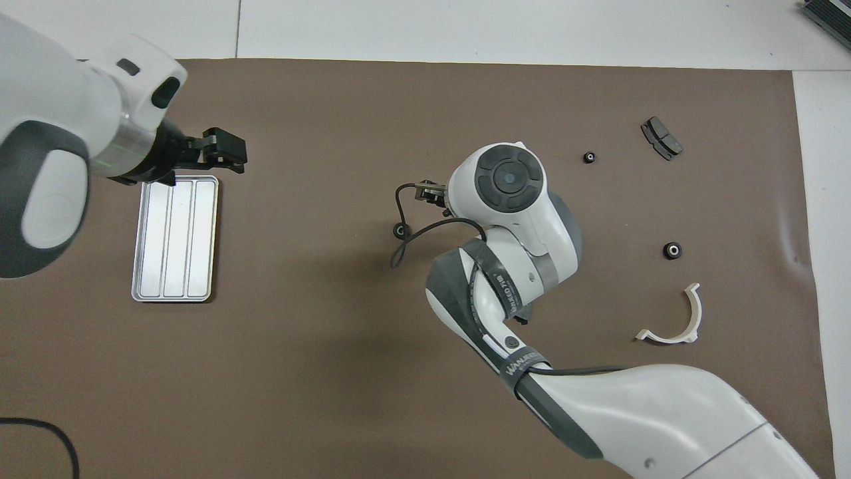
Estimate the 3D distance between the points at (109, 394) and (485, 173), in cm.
80.5
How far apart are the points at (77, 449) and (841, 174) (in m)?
1.53
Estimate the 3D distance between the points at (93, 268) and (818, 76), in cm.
148.6
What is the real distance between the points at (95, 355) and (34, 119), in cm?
69.0
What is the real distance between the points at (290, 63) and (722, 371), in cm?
103.0
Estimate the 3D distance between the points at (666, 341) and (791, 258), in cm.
30.4
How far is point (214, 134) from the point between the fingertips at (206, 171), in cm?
12.0
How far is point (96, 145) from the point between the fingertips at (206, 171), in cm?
22.5
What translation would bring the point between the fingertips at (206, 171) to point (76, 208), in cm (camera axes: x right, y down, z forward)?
2.6, 6.6, -25.8
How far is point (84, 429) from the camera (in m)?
0.82
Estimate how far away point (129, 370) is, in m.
0.83
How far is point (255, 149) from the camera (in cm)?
89.6
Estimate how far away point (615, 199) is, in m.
0.89
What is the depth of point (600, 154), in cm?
89.9
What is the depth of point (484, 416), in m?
0.84
